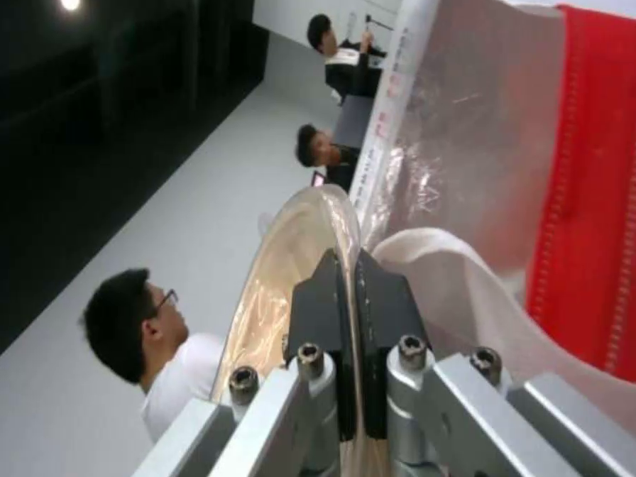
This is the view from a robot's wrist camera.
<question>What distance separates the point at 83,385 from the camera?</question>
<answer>277.9 centimetres</answer>
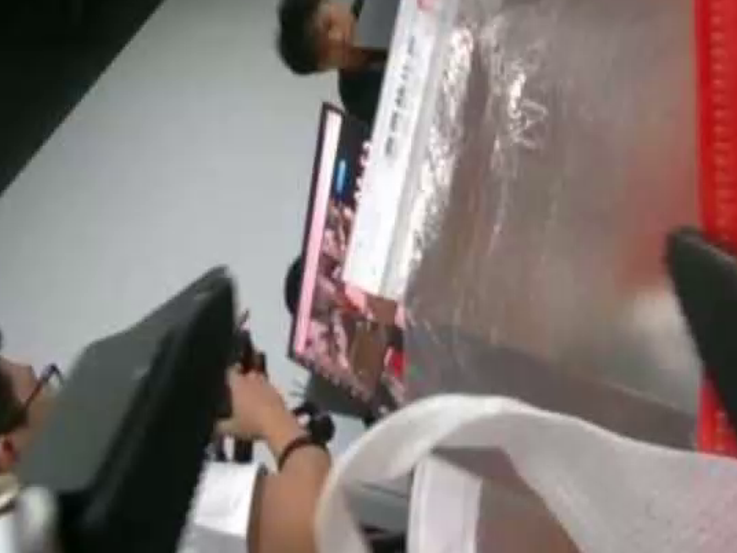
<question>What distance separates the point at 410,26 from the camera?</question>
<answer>36.4 centimetres</answer>
